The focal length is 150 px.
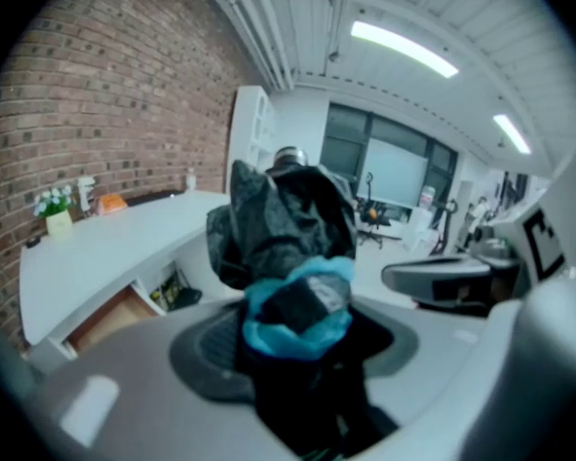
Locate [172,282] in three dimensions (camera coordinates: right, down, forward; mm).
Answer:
(-895, 409, 957)

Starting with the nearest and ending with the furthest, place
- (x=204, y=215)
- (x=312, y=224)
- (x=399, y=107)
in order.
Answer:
(x=312, y=224) → (x=204, y=215) → (x=399, y=107)

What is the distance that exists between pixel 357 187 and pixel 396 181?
919mm

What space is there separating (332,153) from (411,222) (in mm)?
2132

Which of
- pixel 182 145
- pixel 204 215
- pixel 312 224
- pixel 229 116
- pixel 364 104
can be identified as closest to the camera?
pixel 312 224

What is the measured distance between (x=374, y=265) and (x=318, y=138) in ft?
7.517

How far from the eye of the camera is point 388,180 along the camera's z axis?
2.621 meters

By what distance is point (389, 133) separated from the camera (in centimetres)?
230.0

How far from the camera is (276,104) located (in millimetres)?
2130

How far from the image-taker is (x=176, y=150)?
2.839 ft

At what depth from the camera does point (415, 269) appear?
0.111 metres

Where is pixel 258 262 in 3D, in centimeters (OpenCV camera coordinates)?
(-1.9, 2.0, 9.1)

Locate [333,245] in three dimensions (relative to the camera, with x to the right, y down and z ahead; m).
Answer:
(0.032, 0.011, 0.101)

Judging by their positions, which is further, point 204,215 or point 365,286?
point 365,286

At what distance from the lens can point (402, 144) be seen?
92.02 inches

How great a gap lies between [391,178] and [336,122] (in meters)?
1.636

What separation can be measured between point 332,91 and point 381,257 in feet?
9.751

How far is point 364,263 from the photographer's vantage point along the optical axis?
70.84 inches

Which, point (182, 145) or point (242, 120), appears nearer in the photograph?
point (182, 145)

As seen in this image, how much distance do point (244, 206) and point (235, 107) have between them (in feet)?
6.092

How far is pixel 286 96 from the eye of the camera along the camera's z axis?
2.070 meters

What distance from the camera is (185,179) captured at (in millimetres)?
1050

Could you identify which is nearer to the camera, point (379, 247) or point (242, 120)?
point (242, 120)
